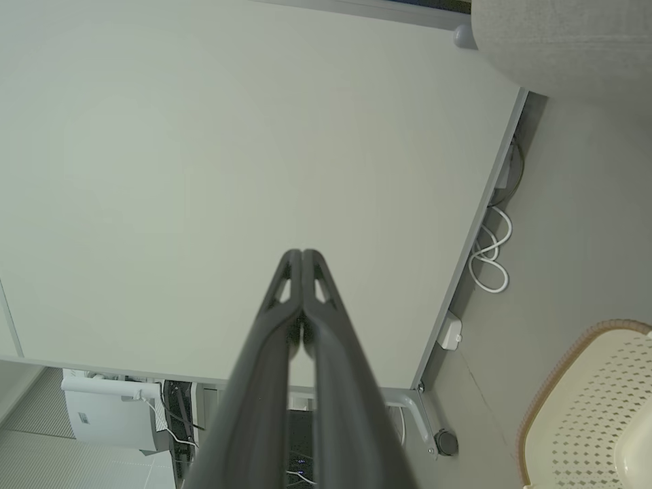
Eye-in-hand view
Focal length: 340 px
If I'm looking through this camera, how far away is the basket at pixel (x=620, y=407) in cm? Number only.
46.1
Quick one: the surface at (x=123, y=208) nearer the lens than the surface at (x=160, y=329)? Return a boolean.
True
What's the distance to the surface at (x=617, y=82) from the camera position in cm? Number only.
22.6
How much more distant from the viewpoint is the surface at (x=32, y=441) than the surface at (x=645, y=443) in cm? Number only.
186.1
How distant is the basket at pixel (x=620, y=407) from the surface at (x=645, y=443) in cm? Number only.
5.6
